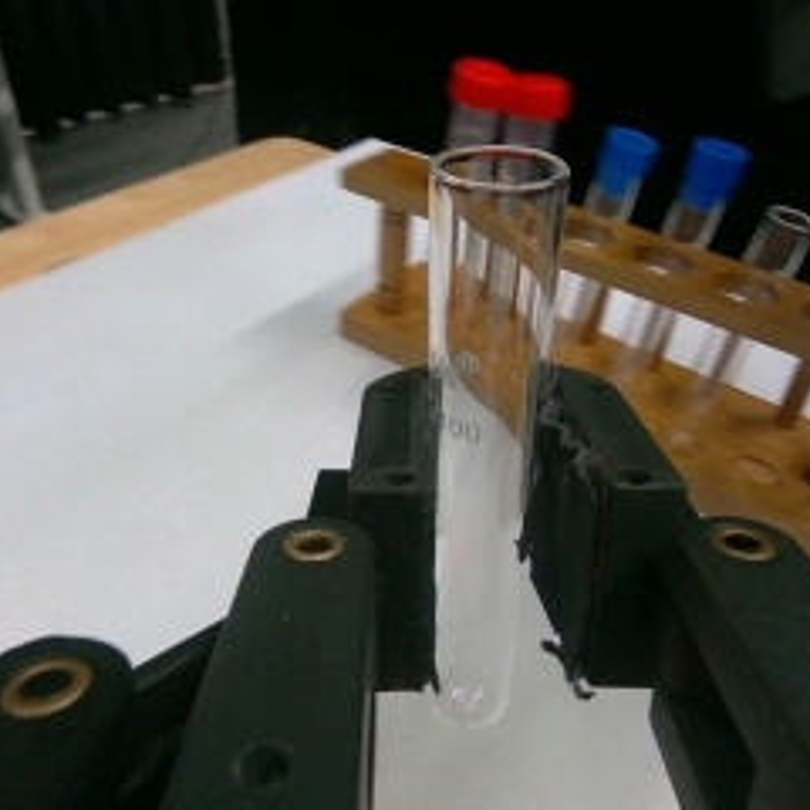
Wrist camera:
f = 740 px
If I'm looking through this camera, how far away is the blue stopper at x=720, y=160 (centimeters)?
Depth: 23.6 cm.
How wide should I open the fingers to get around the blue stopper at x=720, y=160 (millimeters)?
That'd be about 17 mm.
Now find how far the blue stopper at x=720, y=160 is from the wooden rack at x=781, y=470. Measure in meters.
I'd say 0.123 m.
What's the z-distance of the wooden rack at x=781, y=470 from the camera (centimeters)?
That's 28.3 cm.
